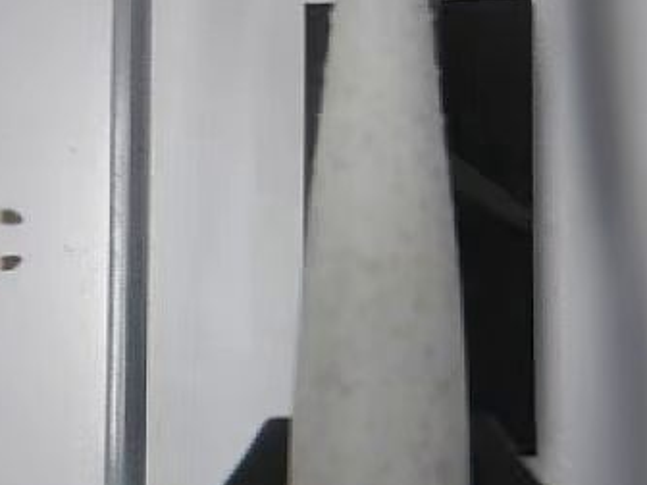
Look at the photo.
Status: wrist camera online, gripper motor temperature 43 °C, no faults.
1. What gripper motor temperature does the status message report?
The gripper motor temperature is 43 °C.
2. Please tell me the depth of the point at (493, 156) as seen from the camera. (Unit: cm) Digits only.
32.3
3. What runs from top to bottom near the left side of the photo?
A grey metallic-looking strip
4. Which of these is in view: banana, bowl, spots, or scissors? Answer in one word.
Spots
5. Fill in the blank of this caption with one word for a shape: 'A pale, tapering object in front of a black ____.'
Rectangle
